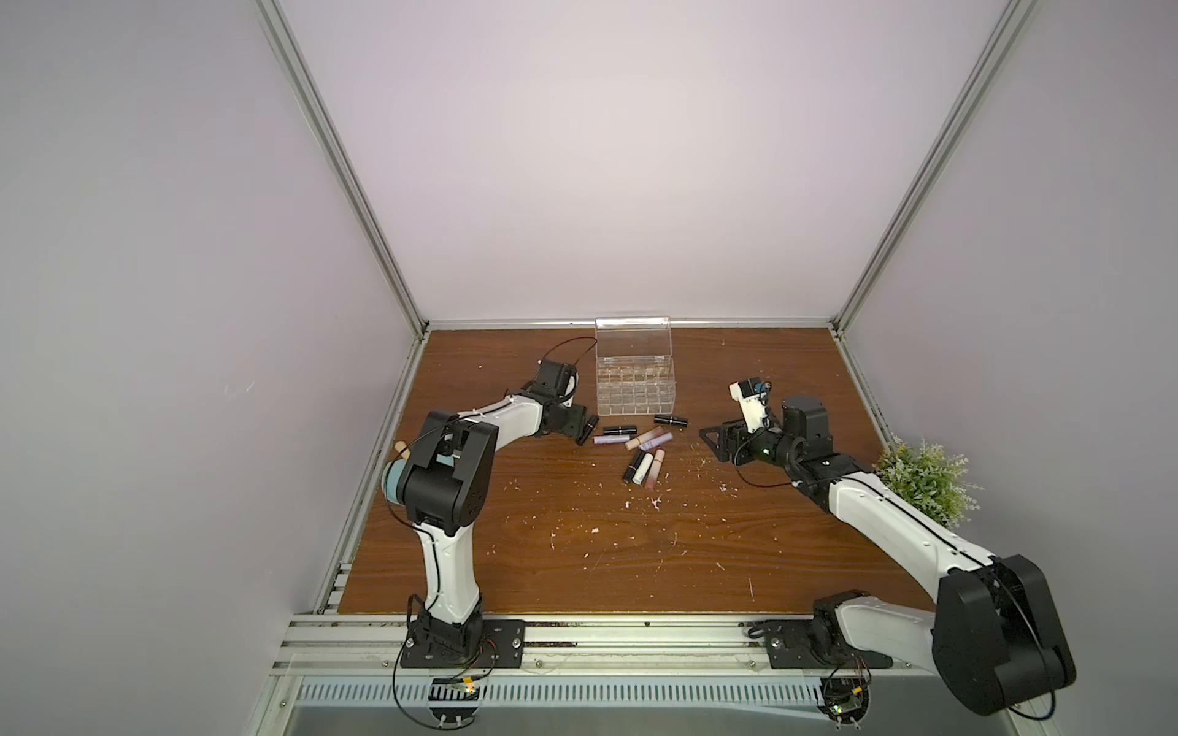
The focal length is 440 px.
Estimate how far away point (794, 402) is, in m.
0.684
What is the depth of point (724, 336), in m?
1.219
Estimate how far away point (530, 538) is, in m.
0.868
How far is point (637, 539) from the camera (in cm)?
86.3
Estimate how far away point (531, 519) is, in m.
0.891
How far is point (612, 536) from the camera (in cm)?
86.5
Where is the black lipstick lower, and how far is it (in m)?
(638, 454), 0.970 m
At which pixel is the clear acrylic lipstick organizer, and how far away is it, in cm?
(635, 366), 108.0 cm
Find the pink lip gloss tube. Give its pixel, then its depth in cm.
(656, 467), 94.5 cm
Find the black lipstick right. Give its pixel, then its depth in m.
(659, 417), 1.032 m
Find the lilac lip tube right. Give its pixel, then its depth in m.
(663, 438), 0.993 m
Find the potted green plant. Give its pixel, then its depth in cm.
(932, 478), 74.7 cm
